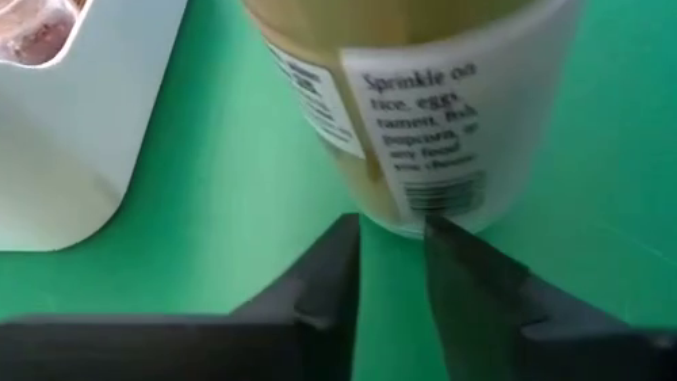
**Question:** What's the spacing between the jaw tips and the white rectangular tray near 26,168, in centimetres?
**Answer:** 10.2

